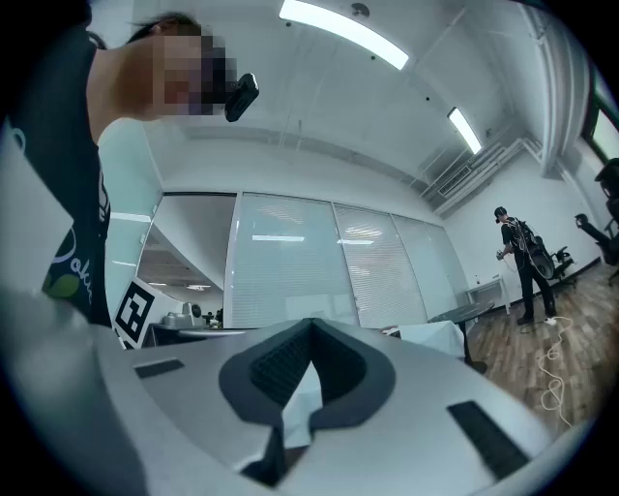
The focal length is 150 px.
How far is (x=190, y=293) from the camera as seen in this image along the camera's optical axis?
4119 millimetres

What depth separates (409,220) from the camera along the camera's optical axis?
237.9cm

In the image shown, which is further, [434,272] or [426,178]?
[426,178]

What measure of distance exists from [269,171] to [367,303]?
75.88 inches

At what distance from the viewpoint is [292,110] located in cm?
157.5

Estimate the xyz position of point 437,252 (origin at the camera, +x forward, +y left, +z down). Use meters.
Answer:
(2.290, -2.395, 0.098)

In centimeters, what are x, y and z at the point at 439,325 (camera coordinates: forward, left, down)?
(83.2, -98.0, 59.8)

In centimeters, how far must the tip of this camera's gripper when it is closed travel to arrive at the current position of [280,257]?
122.3

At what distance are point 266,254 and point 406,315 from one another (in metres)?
1.689

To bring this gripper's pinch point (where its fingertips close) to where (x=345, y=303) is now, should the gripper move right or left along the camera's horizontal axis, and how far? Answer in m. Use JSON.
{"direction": "right", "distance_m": 0.321}

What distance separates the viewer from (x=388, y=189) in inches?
101.35

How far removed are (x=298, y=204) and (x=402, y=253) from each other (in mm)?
1580

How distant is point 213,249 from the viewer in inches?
111.78

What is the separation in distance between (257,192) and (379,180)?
2.341m

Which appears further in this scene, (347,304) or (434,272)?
(434,272)

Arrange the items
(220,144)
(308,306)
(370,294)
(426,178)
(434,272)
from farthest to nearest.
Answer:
(426,178)
(434,272)
(220,144)
(370,294)
(308,306)

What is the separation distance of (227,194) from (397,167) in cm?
298.1

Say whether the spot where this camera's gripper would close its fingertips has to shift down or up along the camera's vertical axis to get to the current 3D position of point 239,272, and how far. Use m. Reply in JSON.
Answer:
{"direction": "down", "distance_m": 0.156}

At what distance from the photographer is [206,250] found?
2.769 metres

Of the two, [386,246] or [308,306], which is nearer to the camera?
[308,306]

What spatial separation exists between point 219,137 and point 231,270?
213.3cm

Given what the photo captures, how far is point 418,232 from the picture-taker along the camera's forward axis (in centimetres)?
230.7

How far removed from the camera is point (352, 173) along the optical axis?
93.05 inches

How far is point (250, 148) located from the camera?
185.5cm

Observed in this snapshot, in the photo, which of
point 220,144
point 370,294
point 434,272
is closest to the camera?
point 370,294

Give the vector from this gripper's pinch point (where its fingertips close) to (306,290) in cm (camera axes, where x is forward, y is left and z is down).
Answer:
(113.4, 4.4, 32.0)

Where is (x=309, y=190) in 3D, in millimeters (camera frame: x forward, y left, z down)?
(1793, 38, -723)
